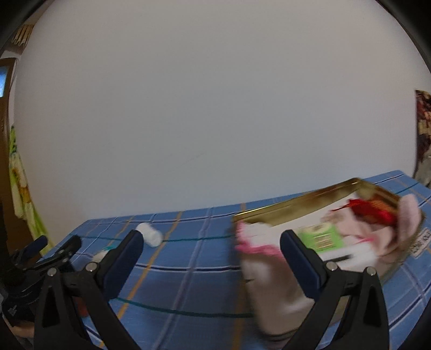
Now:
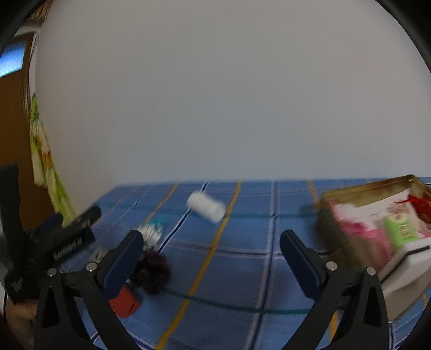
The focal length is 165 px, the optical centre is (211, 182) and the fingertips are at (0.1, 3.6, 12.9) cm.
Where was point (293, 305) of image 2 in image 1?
[202, 309]
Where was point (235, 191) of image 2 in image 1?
[176, 219]
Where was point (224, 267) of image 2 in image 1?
[154, 280]
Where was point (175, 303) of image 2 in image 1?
[118, 305]
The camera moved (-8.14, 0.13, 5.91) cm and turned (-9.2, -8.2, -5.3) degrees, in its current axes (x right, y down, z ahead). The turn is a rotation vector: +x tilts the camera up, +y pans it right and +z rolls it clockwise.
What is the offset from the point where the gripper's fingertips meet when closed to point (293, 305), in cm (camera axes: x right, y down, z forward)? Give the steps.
Same point in image 1: (202, 309)
Lens distortion: too large to triangulate
Depth ≈ 11.3 cm
Right of the camera ≈ 8.0 cm
Down from the camera ≈ 12.1 cm
From the fingertips = (right, down, depth) - fingertips = (8.0, 12.1, 11.3) - (0.1, 3.6, 12.9) = (7.9, 8.5, -1.6) cm
Between the fingers? no
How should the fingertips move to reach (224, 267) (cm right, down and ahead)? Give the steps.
Same point in image 1: (154, 280)
Lens distortion: too large to triangulate
Depth ≈ 18.3 cm
Right of the camera ≈ 1.6 cm
Down from the camera ≈ 10.4 cm
From the fingertips = (right, down, depth) - fingertips = (1.6, 10.4, 18.3) - (0.1, 3.6, 12.9) = (1.5, 6.8, 5.4) cm
Between the fingers? no
